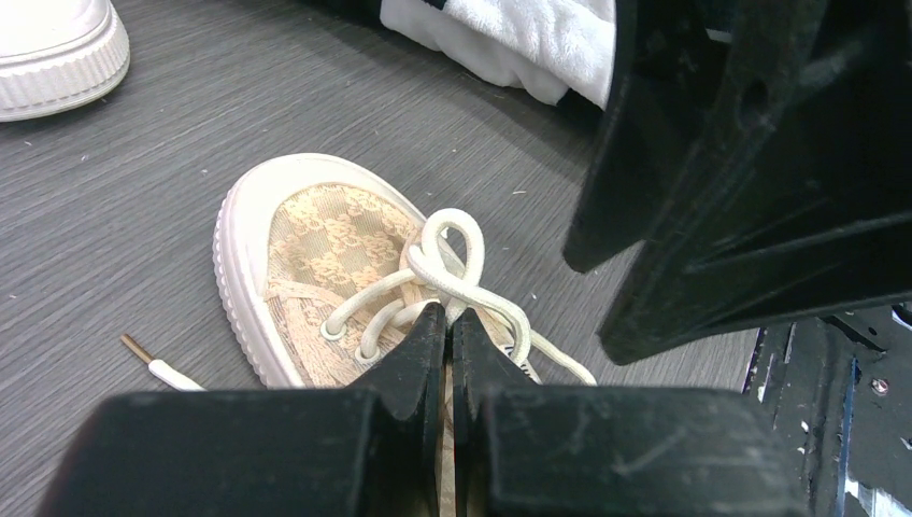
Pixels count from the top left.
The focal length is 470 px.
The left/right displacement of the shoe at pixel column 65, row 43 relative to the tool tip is 17.6cm left.
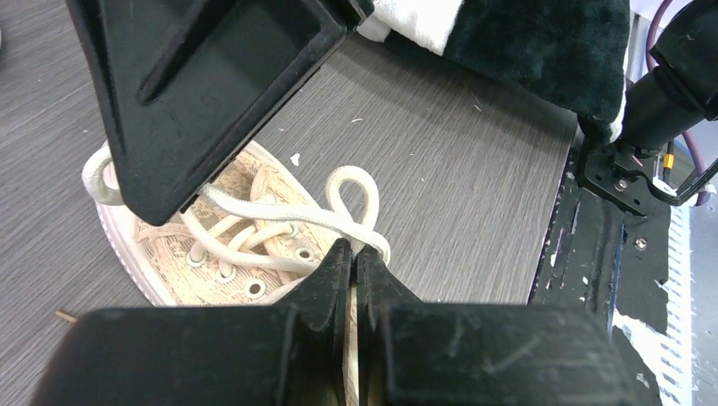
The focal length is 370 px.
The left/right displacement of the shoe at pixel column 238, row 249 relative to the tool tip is 5.1cm left.
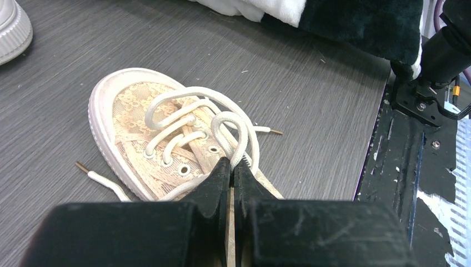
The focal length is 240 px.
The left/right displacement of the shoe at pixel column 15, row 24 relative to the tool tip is 20.9cm left.
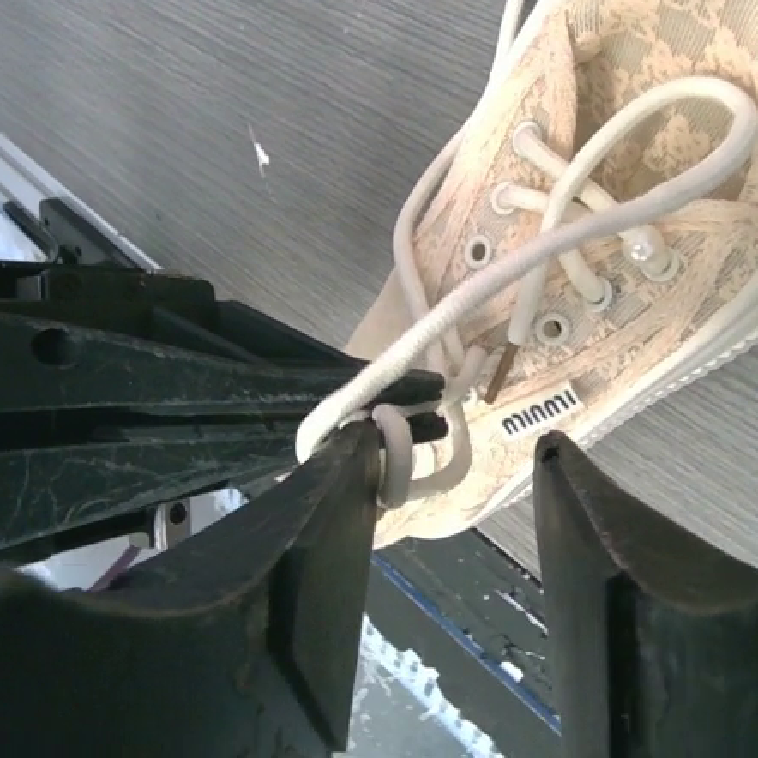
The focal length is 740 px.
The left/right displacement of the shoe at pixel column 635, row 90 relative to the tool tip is 4.4cm right.
